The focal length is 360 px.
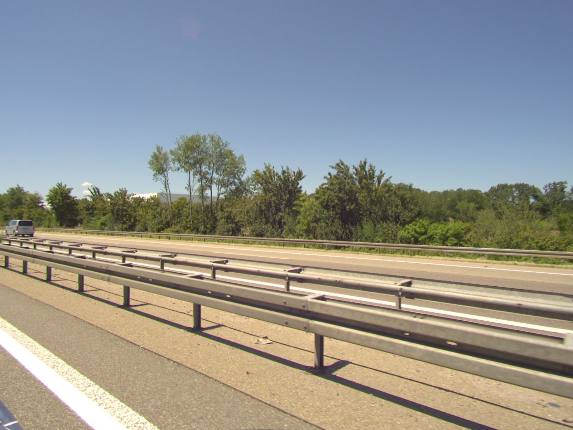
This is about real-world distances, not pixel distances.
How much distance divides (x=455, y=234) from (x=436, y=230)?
45.9 inches

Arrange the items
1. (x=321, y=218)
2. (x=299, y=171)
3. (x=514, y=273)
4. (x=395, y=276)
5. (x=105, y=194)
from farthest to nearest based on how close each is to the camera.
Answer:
(x=105, y=194), (x=299, y=171), (x=321, y=218), (x=514, y=273), (x=395, y=276)

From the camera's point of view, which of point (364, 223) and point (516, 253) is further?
point (364, 223)

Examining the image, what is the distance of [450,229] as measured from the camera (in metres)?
23.9

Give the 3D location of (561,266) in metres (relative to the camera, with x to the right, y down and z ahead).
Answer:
(12.52, 2.29, 17.10)

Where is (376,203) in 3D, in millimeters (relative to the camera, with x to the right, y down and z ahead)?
(6843, -846, 27607)

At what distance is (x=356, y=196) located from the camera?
28.4m

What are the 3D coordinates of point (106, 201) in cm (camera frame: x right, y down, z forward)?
(-2906, -216, 5609)

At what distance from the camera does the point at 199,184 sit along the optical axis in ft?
153

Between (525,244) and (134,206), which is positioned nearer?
(525,244)

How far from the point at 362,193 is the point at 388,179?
2159mm

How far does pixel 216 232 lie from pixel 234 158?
26.9 ft

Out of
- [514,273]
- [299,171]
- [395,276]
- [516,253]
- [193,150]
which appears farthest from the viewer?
[193,150]

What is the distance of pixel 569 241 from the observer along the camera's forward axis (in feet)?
66.0

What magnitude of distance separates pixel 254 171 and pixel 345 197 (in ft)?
37.4

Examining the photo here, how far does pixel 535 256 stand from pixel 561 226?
414cm

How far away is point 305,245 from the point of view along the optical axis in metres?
28.8

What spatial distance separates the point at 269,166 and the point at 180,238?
39.1 feet

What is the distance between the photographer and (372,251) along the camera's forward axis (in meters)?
25.8

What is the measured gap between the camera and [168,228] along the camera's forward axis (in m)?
44.1

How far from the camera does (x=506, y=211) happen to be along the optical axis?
76.8 ft

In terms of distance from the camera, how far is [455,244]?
919 inches

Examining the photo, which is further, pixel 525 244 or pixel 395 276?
pixel 525 244
